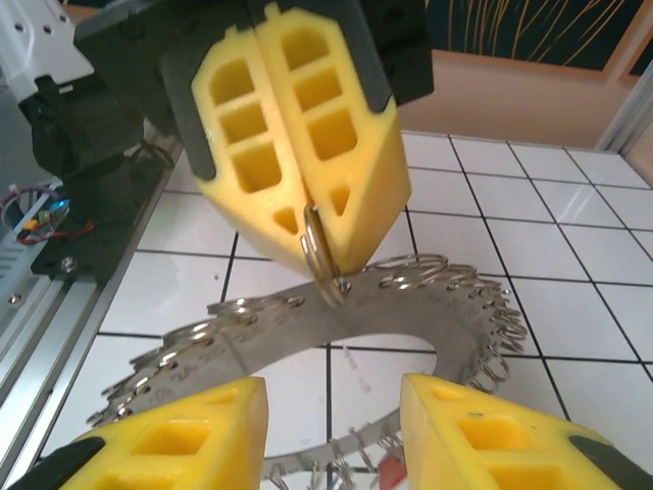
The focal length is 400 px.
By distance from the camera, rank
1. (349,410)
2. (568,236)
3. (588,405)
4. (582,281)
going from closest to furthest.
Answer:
(349,410)
(588,405)
(582,281)
(568,236)

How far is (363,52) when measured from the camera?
0.09m

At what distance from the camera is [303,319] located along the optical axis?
108 mm

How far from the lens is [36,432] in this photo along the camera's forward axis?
280 millimetres

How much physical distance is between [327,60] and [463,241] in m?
0.42

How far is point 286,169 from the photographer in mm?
93

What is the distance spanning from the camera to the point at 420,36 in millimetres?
137

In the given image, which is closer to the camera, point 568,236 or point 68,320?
point 68,320

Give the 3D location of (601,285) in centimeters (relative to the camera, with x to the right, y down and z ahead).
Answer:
(31.0, 4.1, 44.9)

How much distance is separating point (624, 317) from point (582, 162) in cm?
32.7

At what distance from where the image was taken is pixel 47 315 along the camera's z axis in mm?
347

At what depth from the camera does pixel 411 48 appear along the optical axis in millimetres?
136

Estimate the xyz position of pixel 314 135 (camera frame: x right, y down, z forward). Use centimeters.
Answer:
(-0.3, -2.7, 9.4)

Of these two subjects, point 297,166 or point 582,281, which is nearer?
point 297,166

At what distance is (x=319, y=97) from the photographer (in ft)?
0.32

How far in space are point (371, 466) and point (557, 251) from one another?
0.35 metres

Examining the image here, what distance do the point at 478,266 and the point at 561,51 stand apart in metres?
0.42

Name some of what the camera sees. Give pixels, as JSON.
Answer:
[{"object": "keyring", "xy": [408, 306]}]
